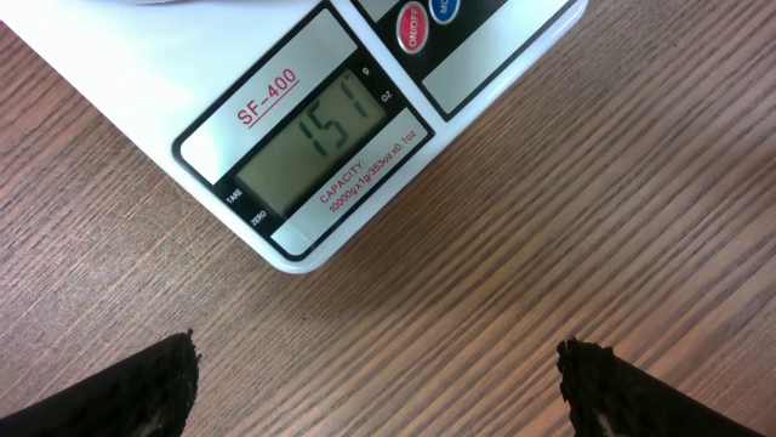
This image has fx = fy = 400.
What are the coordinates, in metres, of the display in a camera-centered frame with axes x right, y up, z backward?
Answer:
[-0.022, 0.028, -0.130]
